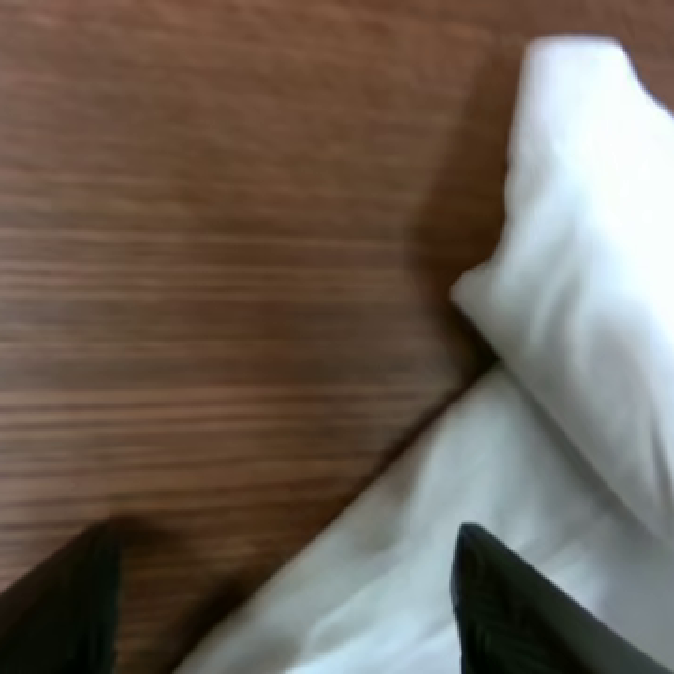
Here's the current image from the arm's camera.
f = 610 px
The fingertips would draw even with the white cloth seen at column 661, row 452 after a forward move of 2.9 cm.
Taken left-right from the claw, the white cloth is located 7.6 cm right.
